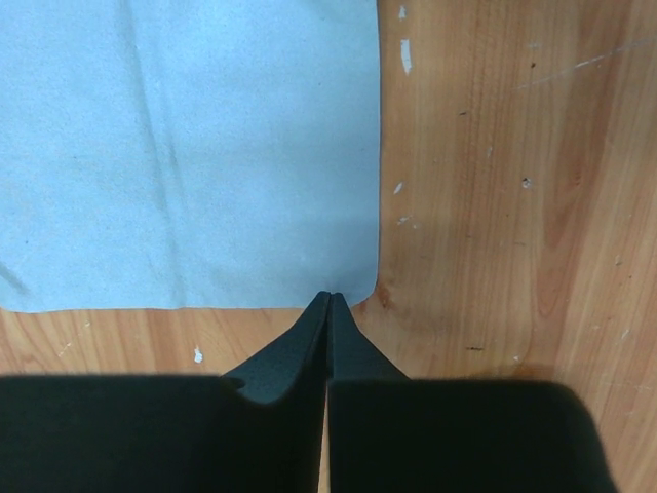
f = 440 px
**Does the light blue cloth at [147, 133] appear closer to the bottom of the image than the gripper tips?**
no

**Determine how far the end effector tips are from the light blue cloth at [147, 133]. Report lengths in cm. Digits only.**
7.7

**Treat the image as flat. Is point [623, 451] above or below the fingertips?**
below

